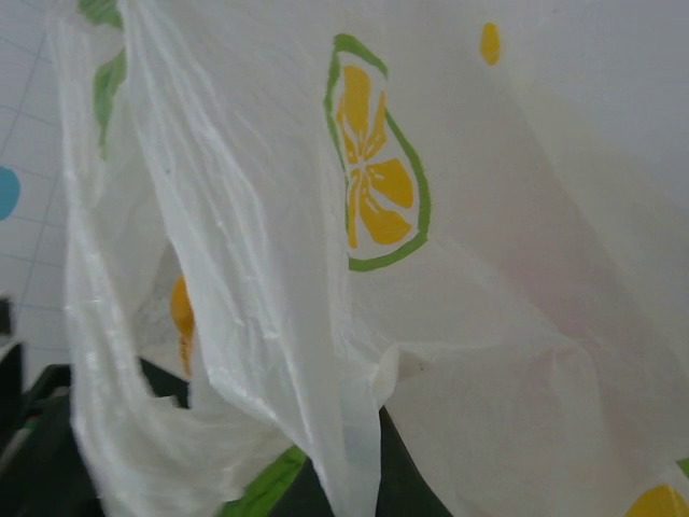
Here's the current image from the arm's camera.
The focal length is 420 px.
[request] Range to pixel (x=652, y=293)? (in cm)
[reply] 19.3 cm
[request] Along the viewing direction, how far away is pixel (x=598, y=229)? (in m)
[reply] 0.213 m
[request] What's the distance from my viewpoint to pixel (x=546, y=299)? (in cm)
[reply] 21.5 cm
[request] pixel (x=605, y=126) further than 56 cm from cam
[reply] No
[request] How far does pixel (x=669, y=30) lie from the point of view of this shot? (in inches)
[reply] 8.6 in
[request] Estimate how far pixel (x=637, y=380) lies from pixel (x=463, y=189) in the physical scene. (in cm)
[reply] 13.1 cm
